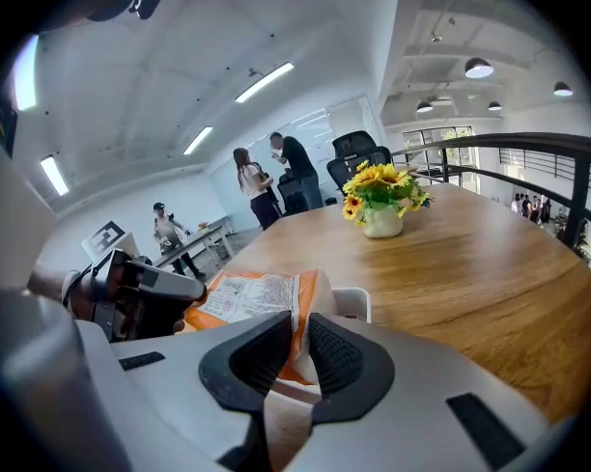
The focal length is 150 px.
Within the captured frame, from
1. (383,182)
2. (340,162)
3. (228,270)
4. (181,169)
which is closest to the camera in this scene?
(383,182)

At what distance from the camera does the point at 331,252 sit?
1.149ft

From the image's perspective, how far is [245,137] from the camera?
3474 mm

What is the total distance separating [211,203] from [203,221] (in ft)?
2.394

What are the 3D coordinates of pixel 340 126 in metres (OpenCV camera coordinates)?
(1.022, -2.541, 2.847)

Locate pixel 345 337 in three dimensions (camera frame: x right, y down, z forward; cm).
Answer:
(2.7, 5.6, 6.8)

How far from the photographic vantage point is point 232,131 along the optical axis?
348.8 cm

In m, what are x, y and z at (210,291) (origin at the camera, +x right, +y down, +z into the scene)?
(-0.103, 0.067, 0.154)

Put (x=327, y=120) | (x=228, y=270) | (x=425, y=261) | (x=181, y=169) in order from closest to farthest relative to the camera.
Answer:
(x=425, y=261) < (x=228, y=270) < (x=327, y=120) < (x=181, y=169)

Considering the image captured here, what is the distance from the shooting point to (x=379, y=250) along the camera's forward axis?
0.284 metres

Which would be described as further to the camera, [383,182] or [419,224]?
[419,224]

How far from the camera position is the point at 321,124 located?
9.324 ft

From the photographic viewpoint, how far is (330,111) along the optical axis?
8.912 feet

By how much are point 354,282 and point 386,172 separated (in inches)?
9.62

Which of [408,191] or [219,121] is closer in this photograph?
[408,191]

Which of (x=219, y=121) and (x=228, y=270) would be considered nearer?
(x=228, y=270)

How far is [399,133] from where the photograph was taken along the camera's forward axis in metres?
3.990

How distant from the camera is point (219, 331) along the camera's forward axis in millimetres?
70

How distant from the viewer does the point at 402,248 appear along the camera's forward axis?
258 mm

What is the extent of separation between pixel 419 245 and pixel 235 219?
17.385ft

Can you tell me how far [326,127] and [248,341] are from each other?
382.4cm

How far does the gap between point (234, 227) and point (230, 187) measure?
1448 mm

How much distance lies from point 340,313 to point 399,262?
0.503 ft
